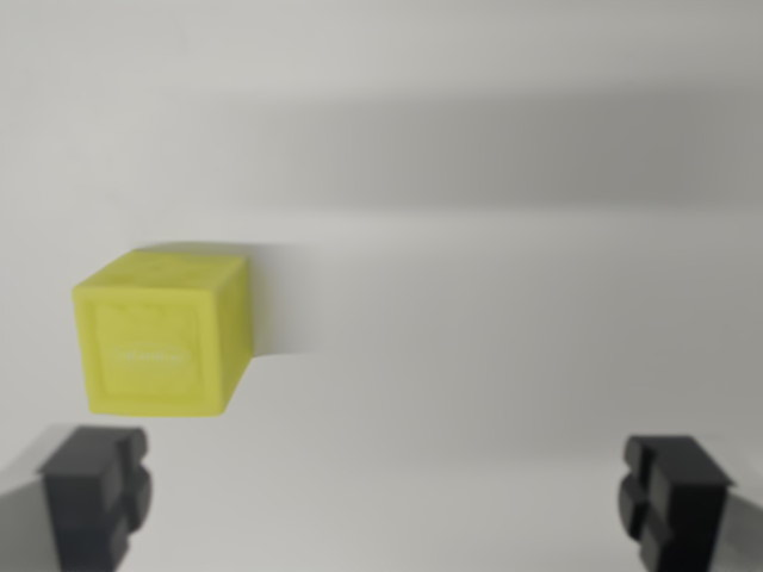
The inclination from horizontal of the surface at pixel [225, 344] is 88°.
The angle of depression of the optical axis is 72°.
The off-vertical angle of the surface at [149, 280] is 3°.
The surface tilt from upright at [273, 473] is 90°.
